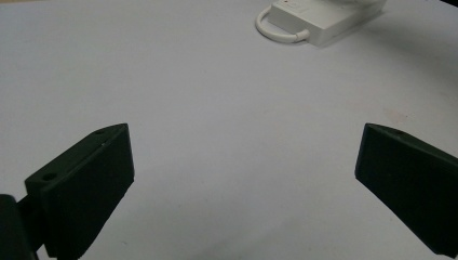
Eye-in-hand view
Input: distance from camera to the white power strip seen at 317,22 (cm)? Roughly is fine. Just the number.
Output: 30
